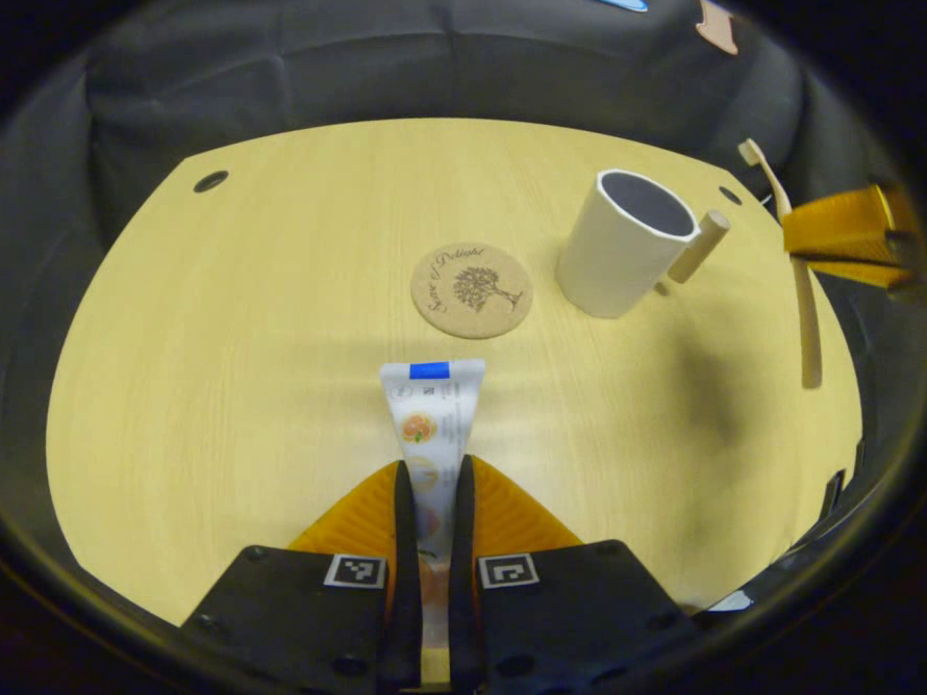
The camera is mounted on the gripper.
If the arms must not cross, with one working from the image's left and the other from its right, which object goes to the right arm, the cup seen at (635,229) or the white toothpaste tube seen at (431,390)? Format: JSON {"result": "the cup"}
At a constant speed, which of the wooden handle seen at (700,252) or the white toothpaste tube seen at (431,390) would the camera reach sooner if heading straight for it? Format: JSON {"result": "the white toothpaste tube"}
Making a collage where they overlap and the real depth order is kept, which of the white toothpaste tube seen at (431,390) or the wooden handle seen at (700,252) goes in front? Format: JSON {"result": "the white toothpaste tube"}
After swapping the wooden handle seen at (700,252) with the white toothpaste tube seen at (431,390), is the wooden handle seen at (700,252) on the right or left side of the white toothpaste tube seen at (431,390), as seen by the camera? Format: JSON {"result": "left"}
